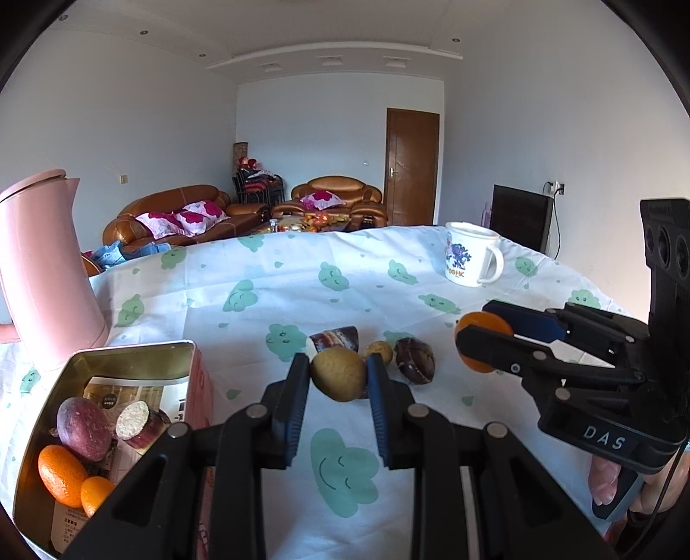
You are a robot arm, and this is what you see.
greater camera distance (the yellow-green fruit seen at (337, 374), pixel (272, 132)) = pixel (272, 132)
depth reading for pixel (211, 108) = 3.0 meters
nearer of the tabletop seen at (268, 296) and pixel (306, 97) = the tabletop seen at (268, 296)
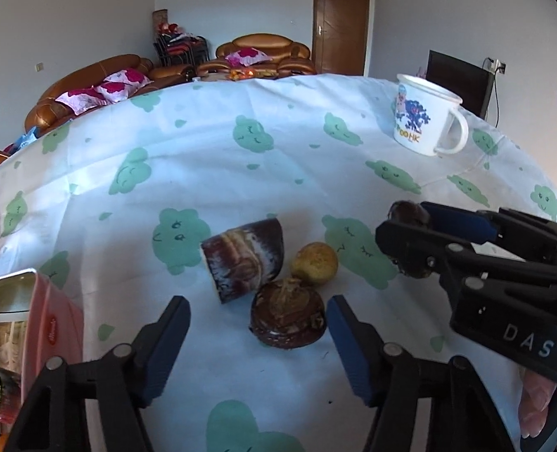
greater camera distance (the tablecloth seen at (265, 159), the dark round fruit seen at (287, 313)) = the tablecloth
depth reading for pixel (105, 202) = 0.2 meters
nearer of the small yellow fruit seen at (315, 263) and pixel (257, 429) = pixel (257, 429)
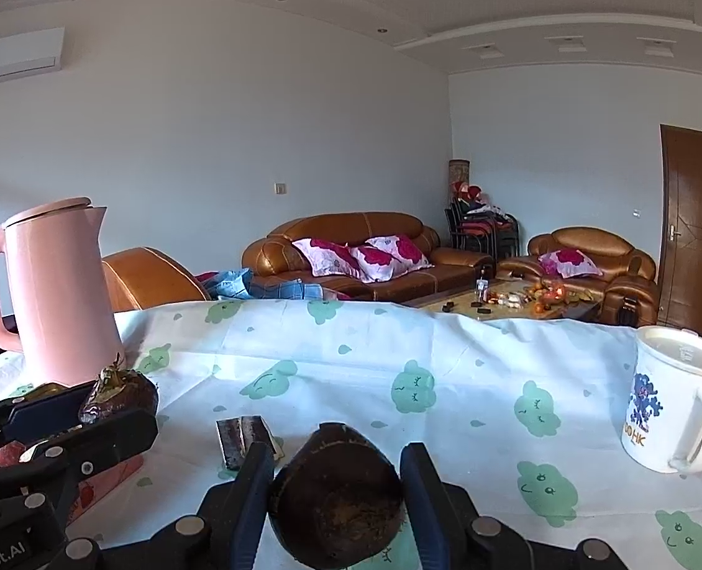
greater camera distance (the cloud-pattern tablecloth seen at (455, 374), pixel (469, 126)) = pixel (469, 126)
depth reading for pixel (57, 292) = 0.3 meters
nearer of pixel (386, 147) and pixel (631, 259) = pixel (631, 259)
